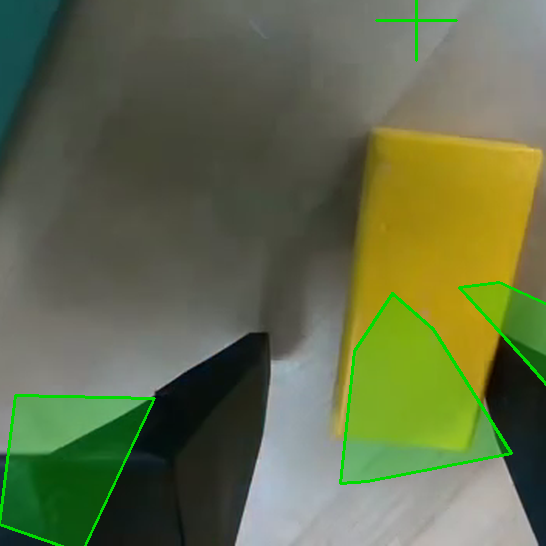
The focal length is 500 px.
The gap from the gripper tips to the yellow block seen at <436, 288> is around 26 millimeters.
